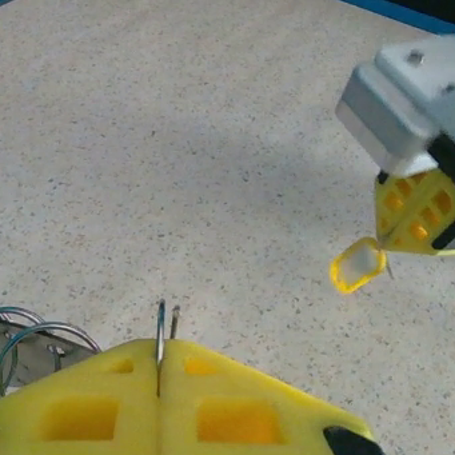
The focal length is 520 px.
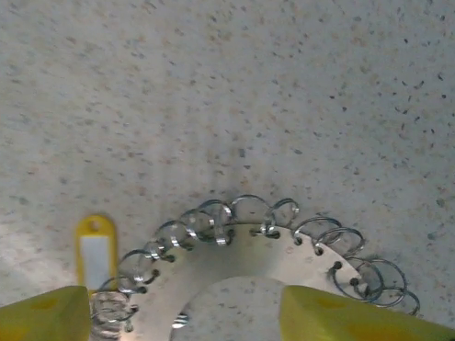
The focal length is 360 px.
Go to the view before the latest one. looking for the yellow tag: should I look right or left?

Right

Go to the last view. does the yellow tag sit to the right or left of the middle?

Left

